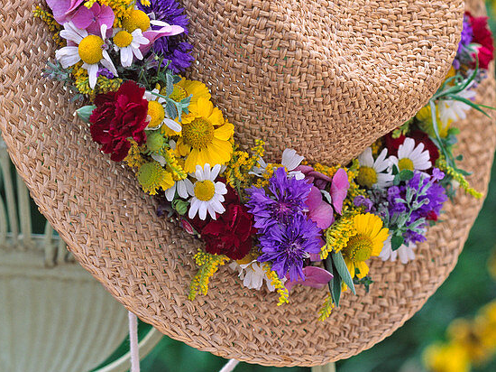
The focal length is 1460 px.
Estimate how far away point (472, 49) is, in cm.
92.3
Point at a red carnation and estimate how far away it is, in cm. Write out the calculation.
Position in the image: (120, 119)
Edge pixels: (108, 153), (132, 79)
Size in the image = sqrt((132 - 108)^2 + (153 - 79)^2) = 78 px
Physical size ≈ 4.2 cm
Depth = focal length * physical size / size in the image = 1460 * 4.2 / 78 = 78.6 cm
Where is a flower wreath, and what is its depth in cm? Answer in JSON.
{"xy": [178, 109], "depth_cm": 81.0}
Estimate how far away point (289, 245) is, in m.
0.823
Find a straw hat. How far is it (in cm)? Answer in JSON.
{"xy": [259, 22], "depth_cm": 80.5}
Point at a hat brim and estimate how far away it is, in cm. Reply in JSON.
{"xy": [65, 141], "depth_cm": 81.8}
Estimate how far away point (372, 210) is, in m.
0.871
